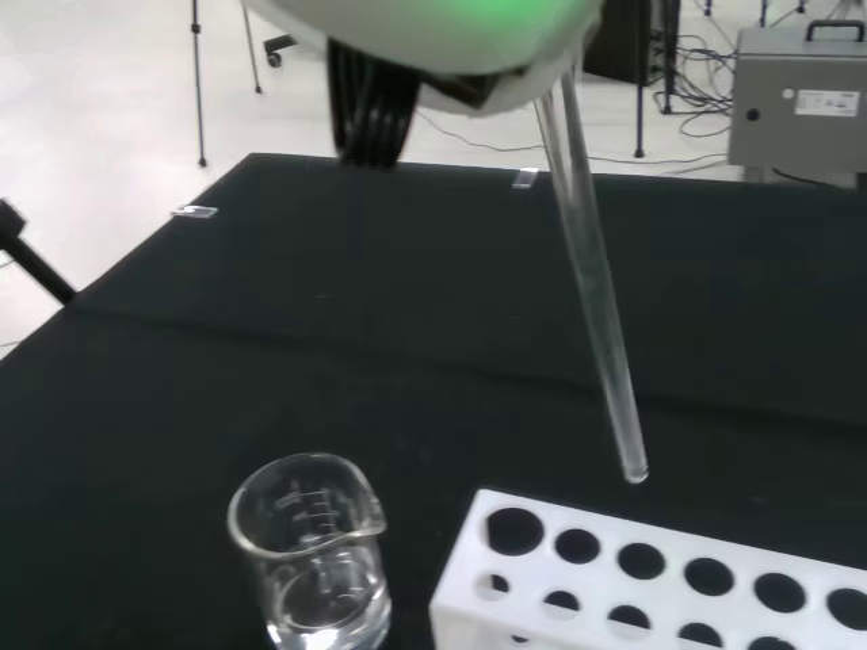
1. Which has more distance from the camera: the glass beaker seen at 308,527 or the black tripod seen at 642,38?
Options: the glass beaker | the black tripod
the black tripod
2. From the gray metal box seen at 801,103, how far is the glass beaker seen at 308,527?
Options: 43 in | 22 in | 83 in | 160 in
83 in
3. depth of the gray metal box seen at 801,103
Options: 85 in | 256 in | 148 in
85 in
